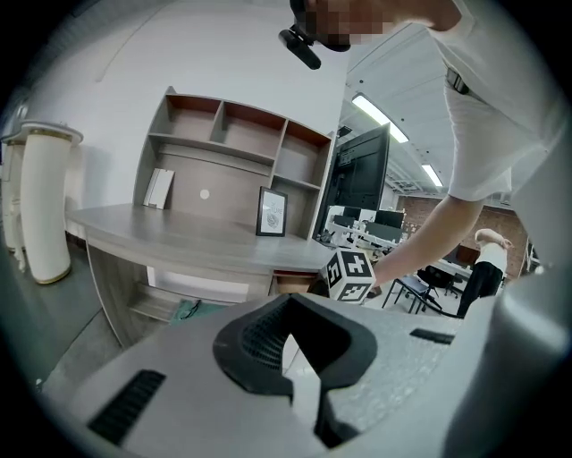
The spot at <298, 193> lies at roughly 763 millimeters from the camera.
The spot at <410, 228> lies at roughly 1849 millimeters from the camera.
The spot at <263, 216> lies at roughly 553 millimeters from the camera.
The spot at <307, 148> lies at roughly 721 millimeters from the camera.
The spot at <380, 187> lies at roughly 813 millimeters from the camera.
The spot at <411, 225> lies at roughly 1841 millimeters from the camera.
